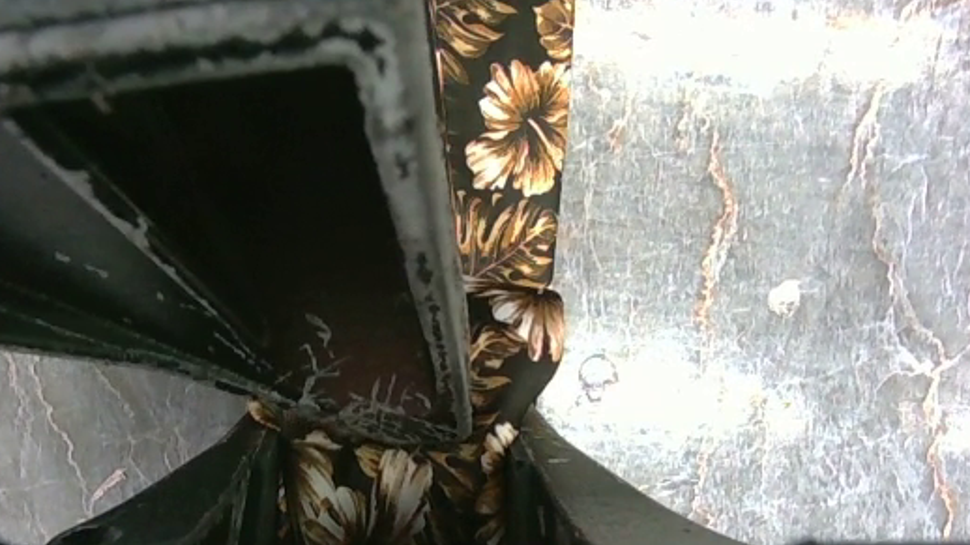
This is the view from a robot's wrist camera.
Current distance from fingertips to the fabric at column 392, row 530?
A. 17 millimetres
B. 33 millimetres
B

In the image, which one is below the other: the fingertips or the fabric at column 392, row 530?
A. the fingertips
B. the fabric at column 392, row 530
B

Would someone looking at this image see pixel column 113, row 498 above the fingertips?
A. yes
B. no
B

